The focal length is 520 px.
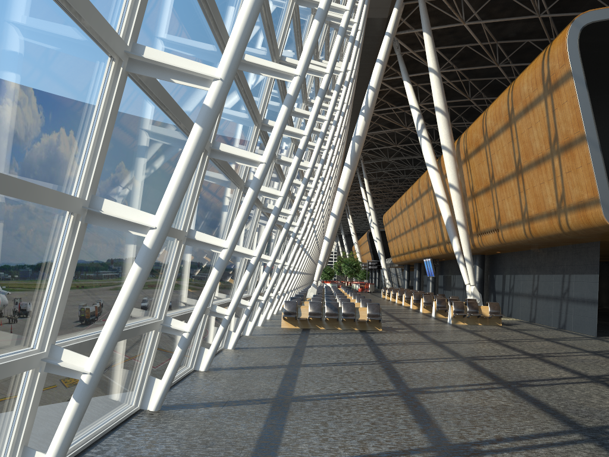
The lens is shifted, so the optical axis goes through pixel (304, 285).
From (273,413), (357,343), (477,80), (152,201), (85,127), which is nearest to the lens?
(85,127)

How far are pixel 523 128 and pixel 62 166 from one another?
626 inches

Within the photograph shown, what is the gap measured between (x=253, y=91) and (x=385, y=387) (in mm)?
5022

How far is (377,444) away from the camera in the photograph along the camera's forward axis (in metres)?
5.38

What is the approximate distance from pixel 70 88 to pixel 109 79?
480mm

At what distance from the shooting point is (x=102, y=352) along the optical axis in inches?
146

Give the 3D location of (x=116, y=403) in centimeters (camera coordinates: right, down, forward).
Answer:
(-209, 131, 584)

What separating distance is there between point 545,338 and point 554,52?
8.00 meters

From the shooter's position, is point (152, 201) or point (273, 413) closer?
point (152, 201)

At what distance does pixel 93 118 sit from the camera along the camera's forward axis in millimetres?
3623

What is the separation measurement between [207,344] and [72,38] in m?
7.63

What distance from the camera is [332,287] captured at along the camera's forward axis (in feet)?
135

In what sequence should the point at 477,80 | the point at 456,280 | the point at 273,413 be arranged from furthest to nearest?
the point at 477,80 > the point at 456,280 > the point at 273,413

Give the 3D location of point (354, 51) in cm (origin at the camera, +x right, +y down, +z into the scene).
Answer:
(137, -637, 1429)

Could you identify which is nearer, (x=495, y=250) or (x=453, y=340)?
(x=453, y=340)

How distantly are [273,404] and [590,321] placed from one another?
1398 centimetres

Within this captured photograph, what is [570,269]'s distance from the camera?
1848cm

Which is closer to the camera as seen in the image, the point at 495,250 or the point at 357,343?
the point at 357,343

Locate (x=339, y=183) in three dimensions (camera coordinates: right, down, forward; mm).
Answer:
(1595, -4589, 23631)

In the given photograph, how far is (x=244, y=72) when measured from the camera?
23.9 feet

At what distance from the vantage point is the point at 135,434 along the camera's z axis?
553 centimetres

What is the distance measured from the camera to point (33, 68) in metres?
2.86

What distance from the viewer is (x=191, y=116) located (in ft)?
18.5
